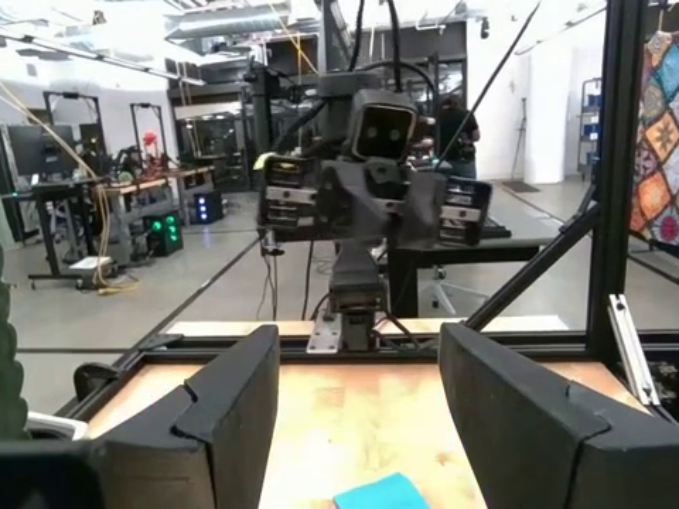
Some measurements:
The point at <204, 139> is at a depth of 19 ft.
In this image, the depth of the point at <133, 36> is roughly 17 ft.
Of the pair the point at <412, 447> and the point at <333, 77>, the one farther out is the point at <412, 447>.
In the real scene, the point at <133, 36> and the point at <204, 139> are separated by 5 ft, point to point.
